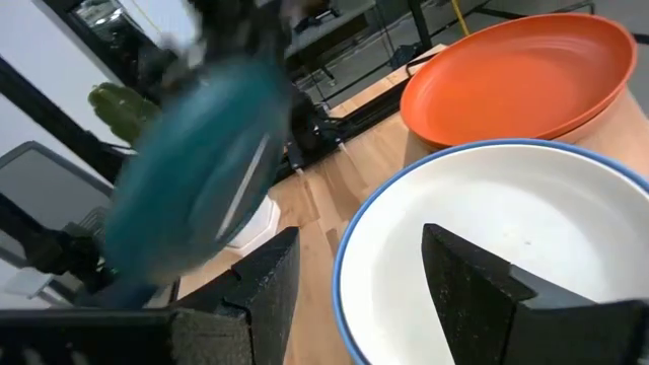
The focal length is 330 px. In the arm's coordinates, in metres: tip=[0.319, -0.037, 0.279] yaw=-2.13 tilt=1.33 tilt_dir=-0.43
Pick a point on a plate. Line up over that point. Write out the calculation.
Plate: at (406, 259)
Where the gripper would land: below the image
Gap right in the image ≈ -0.013 m
Gap up in the image ≈ 0.092 m
Image right, in the arm's axes = (cos(yaw), sin(yaw)) = (cos(-2.13), sin(-2.13)) = (-0.531, -0.848)
Image up, in the arm's axes = (-sin(yaw), cos(yaw)) = (0.848, -0.531)
Move = gap right × image right + gap up × image up = -0.013 × (-0.531, -0.848) + 0.092 × (0.848, -0.531) = (0.085, -0.038) m
Goal = tip + move = (0.319, -0.037) + (0.085, -0.038) = (0.404, -0.075) m
Distance to move = √(0.085² + (-0.038)²) = 0.093 m
Lined up to begin with (within 0.02 m)? 0.093 ≥ 0.02, so no
